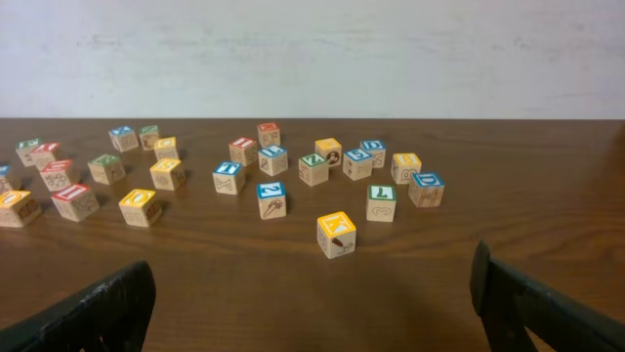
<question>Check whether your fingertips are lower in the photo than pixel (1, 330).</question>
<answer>no</answer>
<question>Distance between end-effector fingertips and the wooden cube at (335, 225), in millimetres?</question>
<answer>217 millimetres</answer>
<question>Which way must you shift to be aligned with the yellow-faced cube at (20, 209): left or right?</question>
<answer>left</answer>
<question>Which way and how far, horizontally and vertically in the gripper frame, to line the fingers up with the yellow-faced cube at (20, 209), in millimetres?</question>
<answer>328 millimetres to the left, 112 millimetres down</answer>
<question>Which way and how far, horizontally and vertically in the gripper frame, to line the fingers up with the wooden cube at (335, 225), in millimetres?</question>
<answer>24 millimetres to the right, 102 millimetres down</answer>
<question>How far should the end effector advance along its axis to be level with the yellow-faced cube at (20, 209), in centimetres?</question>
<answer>23.2 centimetres</answer>
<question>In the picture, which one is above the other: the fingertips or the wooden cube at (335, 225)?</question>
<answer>the wooden cube at (335, 225)</answer>
